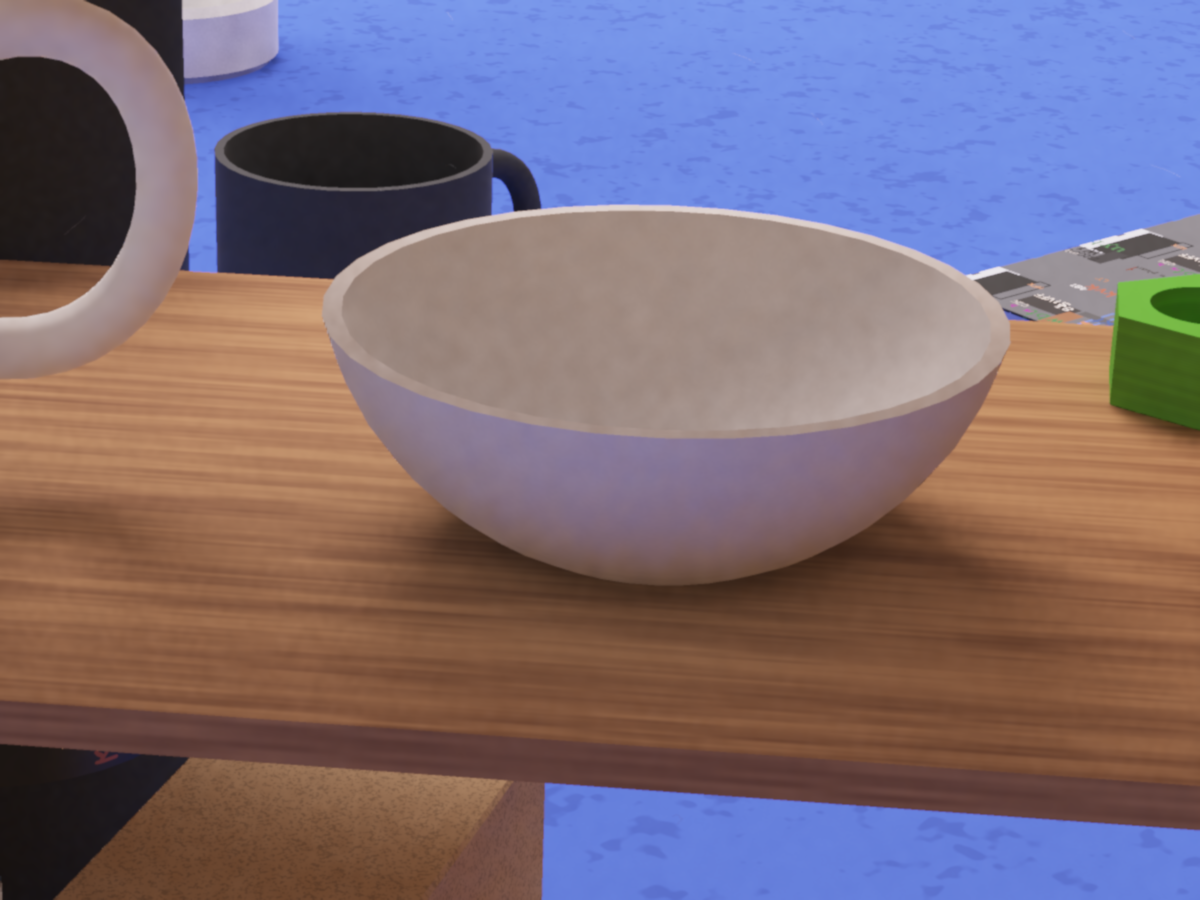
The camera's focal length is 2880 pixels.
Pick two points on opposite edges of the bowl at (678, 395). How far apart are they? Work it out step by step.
True size: about 9.4 cm
Edge pixels: (352, 395), (987, 395)
Size in the image = 987 - 352 = 635 px
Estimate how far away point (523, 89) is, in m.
1.32
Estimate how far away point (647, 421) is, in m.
0.48
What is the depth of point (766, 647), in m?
0.42
